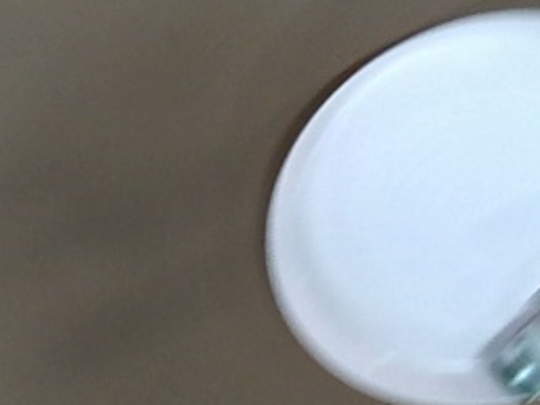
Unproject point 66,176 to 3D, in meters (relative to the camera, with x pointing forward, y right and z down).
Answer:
(0.365, -0.093, -0.012)

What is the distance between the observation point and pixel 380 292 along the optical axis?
1.265ft

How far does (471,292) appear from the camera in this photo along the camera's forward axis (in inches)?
15.25

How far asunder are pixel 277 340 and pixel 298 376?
24 mm

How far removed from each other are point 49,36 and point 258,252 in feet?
0.440

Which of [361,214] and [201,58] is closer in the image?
[201,58]

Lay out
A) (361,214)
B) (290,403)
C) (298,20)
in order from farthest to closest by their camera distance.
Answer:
(290,403)
(361,214)
(298,20)

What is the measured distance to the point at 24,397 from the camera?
41.2 centimetres

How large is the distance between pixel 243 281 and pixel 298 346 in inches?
1.78

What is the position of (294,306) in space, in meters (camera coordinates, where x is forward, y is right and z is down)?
(0.376, 0.010, 0.048)

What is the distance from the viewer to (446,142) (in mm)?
359

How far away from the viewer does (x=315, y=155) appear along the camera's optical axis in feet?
1.167

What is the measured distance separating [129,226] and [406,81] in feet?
0.451

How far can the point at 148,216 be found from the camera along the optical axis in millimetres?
374

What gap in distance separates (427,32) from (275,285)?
0.411 ft

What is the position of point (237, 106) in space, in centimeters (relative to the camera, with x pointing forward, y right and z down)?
(35.4, -1.5, -4.1)

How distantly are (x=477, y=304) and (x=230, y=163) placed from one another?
0.133 m

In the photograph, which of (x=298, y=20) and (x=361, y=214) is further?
(x=361, y=214)

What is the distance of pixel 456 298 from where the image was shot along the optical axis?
1.273 feet

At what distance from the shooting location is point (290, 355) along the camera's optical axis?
40.6 centimetres

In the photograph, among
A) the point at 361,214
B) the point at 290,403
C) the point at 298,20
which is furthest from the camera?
the point at 290,403

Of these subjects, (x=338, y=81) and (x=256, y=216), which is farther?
(x=256, y=216)

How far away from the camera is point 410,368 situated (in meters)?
0.399
